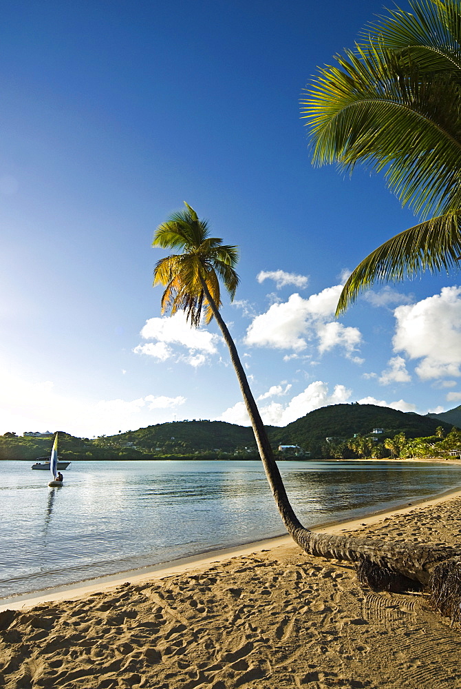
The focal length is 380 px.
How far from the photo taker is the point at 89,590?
295 inches

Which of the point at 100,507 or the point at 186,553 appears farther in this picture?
the point at 100,507

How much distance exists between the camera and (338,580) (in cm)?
625

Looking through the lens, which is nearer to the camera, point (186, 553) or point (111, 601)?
point (111, 601)

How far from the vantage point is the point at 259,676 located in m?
3.63

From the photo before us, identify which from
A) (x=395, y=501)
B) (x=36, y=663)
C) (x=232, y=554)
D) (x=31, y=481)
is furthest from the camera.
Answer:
(x=31, y=481)

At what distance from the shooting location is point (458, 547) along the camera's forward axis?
18.3ft

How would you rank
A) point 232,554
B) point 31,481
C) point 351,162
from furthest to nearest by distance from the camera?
point 31,481
point 232,554
point 351,162

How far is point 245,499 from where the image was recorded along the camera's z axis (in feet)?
87.1

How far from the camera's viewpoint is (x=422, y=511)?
1463cm

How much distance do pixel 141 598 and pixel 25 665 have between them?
2178 mm

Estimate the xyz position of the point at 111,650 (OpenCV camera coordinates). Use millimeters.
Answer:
(-1299, 3348, 4152)

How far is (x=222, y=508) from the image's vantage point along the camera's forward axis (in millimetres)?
21656

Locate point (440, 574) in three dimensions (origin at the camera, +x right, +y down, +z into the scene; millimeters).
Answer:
(2762, 3015, 4984)

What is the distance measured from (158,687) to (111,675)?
21.2 inches

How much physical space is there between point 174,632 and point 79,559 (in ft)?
25.3

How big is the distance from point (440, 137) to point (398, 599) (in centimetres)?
595

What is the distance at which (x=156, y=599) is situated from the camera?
5.76 metres

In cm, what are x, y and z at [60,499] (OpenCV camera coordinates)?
(-1260, 1153, 2819)

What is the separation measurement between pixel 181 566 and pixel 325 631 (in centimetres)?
575

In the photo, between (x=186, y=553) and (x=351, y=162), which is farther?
(x=186, y=553)

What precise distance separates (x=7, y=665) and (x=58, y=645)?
550 mm

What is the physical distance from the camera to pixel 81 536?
1455cm
